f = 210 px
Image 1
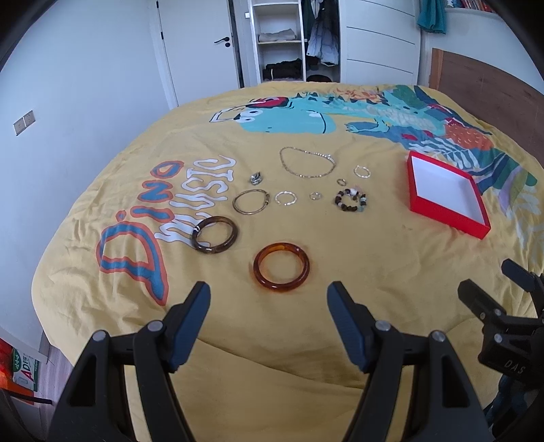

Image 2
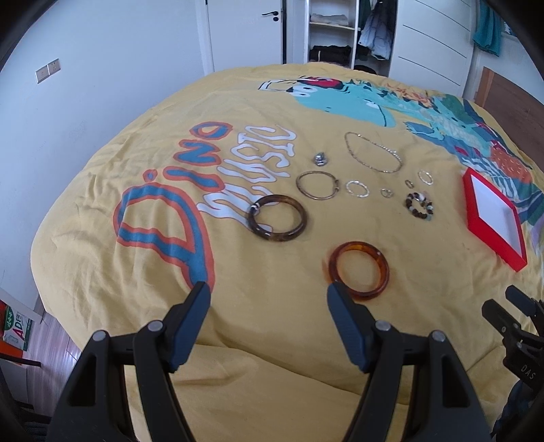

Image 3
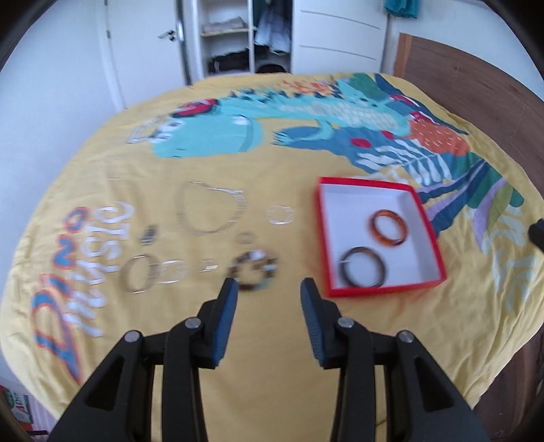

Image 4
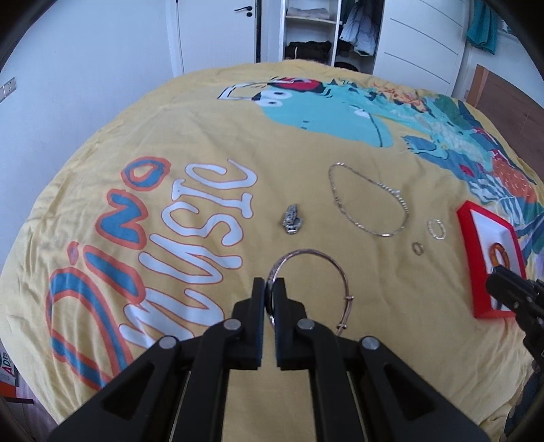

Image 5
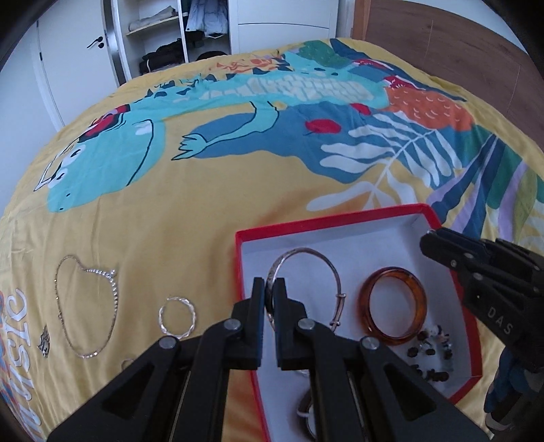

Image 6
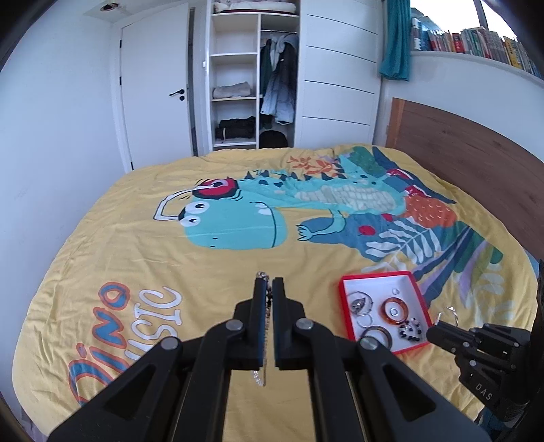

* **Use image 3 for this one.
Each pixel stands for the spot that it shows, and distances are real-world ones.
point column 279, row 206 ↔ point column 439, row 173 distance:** 18.6 inches.
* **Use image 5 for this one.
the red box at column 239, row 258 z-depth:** 6.2 inches.
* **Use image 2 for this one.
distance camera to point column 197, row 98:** 24.0 inches.
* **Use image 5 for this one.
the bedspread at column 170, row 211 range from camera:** 8.6 inches.
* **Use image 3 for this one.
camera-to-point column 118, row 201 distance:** 14.8 inches.
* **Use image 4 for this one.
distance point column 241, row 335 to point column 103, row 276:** 8.3 inches.
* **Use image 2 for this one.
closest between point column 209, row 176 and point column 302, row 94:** Point column 209, row 176.
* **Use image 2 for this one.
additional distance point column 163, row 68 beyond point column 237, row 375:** 43.0 inches.
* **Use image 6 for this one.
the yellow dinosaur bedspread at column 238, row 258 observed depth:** 21.2 inches.
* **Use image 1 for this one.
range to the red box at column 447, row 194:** 14.2 inches.
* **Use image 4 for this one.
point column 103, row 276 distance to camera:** 7.2 inches.
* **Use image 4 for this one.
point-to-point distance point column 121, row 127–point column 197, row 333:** 24.1 inches.
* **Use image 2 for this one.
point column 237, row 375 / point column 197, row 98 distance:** 31.0 inches.
